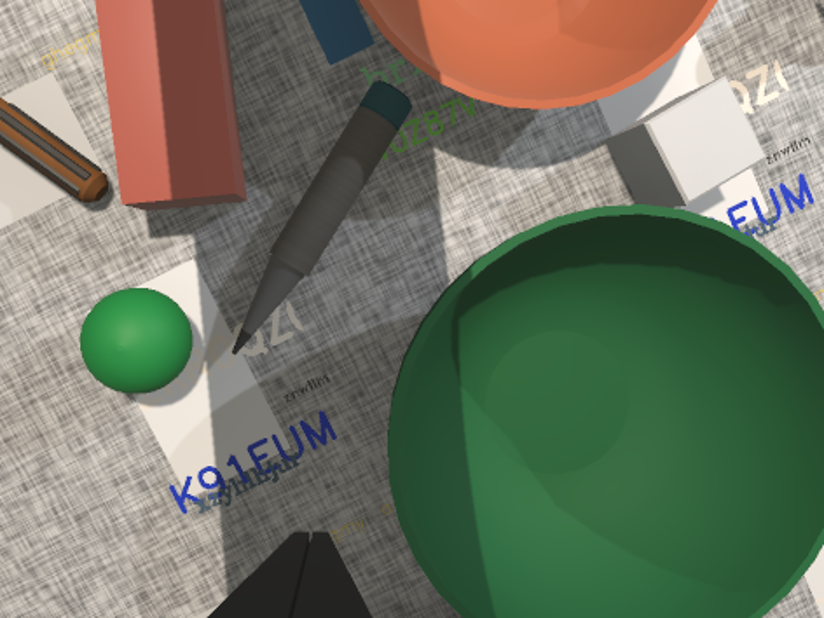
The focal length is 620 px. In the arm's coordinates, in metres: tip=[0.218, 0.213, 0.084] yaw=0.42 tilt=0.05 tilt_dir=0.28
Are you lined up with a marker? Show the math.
Marker: pixel (327, 199)
Going straight down, the gripper lands at: (318, 416)
Offset right in the picture ≈ 0.003 m
Offset up in the picture ≈ 0.087 m
Picture right, in the arm's axes = (cos(yaw), sin(yaw)) = (cos(0.42), sin(0.42)) = (0.913, 0.408)
Picture up, in the arm's axes = (-sin(yaw), cos(yaw)) = (-0.408, 0.913)
Move = offset right * picture right + offset up * picture up = 0.003 * (0.913, 0.408) + 0.087 * (-0.408, 0.913) = (-0.033, 0.081) m
Target = tip + move = (0.218, 0.213) + (-0.033, 0.081) = (0.185, 0.294) m
Length of the move = sqrt((-0.033)^2 + 0.081^2) = 0.087 m
Lined up (within 0.02 m)? 0.087 >= 0.02, so no
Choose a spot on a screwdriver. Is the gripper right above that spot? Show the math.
Screwdriver: pixel (11, 126)
Going straight down, the gripper lands at: (318, 416)
Offset right in the picture ≈ -0.114 m
Offset up in the picture ≈ 0.113 m
Picture right, in the arm's axes = (cos(yaw), sin(yaw)) = (cos(0.42), sin(0.42)) = (0.913, 0.408)
Picture up, in the arm's axes = (-sin(yaw), cos(yaw)) = (-0.408, 0.913)
Move = offset right * picture right + offset up * picture up = -0.114 * (0.913, 0.408) + 0.113 * (-0.408, 0.913) = (-0.150, 0.057) m
Target = tip + move = (0.218, 0.213) + (-0.150, 0.057) = (0.068, 0.270) m
Length of the move = sqrt((-0.150)^2 + 0.057^2) = 0.160 m
Lined up (within 0.02 m)? 0.160 >= 0.02, so no
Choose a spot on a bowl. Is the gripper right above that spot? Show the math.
Bowl: pixel (622, 426)
Going straight down, the gripper lands at: (318, 416)
Offset right in the picture ≈ 0.126 m
Offset up in the picture ≈ -0.004 m
Picture right, in the arm's axes = (cos(yaw), sin(yaw)) = (cos(0.42), sin(0.42)) = (0.913, 0.408)
Picture up, in the arm's axes = (-sin(yaw), cos(yaw)) = (-0.408, 0.913)
Move = offset right * picture right + offset up * picture up = 0.126 * (0.913, 0.408) + (-0.004) * (-0.408, 0.913) = (0.117, 0.048) m
Target = tip + move = (0.218, 0.213) + (0.117, 0.048) = (0.335, 0.261) m
Length of the move = sqrt(0.117^2 + 0.048^2) = 0.126 m
Lined up (within 0.02 m)? 0.126 >= 0.02, so no
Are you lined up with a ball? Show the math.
Ball: pixel (137, 341)
Going straight down, the gripper lands at: (318, 416)
Offset right in the picture ≈ -0.062 m
Offset up in the picture ≈ 0.037 m
Picture right, in the arm's axes = (cos(yaw), sin(yaw)) = (cos(0.42), sin(0.42)) = (0.913, 0.408)
Picture up, in the arm's axes = (-sin(yaw), cos(yaw)) = (-0.408, 0.913)
Move = offset right * picture right + offset up * picture up = -0.062 * (0.913, 0.408) + 0.037 * (-0.408, 0.913) = (-0.072, 0.008) m
Target = tip + move = (0.218, 0.213) + (-0.072, 0.008) = (0.146, 0.221) m
Length of the move = sqrt((-0.072)^2 + 0.008^2) = 0.072 m
Lined up (within 0.02 m)? 0.072 >= 0.02, so no
